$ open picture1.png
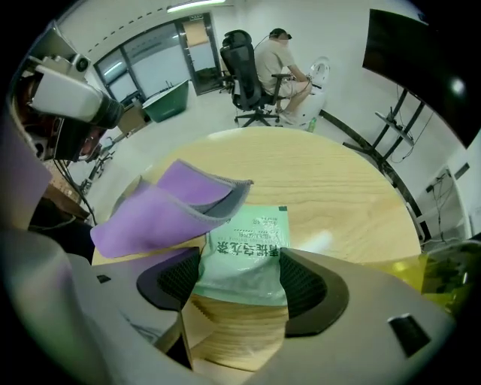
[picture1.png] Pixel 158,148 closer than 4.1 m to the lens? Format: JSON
{"result": true}
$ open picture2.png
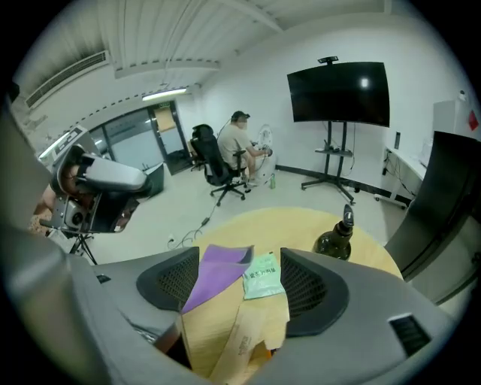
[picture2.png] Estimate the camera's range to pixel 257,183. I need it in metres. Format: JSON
{"result_m": 3.04}
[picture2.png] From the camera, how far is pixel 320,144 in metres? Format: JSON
{"result_m": 2.43}
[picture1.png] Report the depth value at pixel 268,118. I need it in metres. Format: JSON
{"result_m": 2.20}
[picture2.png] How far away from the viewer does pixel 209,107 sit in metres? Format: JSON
{"result_m": 4.84}
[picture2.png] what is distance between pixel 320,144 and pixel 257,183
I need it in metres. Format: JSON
{"result_m": 2.00}
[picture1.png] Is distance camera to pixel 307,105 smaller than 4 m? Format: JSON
{"result": true}
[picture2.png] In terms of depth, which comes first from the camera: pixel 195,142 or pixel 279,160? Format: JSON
{"result": "pixel 195,142"}
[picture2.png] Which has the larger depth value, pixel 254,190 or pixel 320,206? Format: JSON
{"result": "pixel 254,190"}
